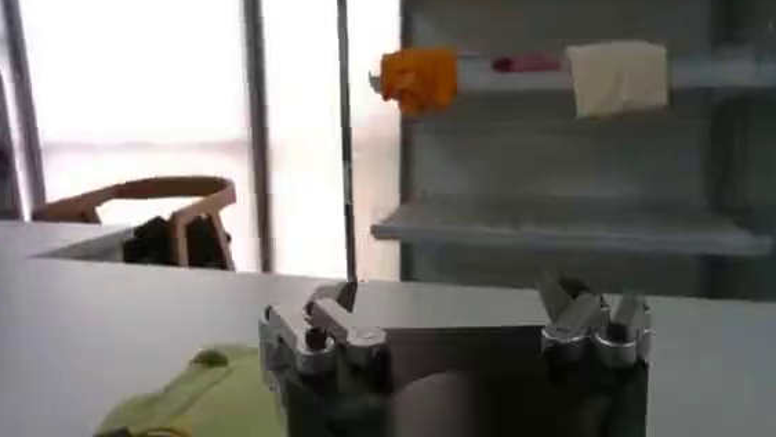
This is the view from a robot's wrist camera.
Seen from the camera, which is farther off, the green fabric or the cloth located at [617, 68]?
the cloth
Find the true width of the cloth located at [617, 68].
196 millimetres
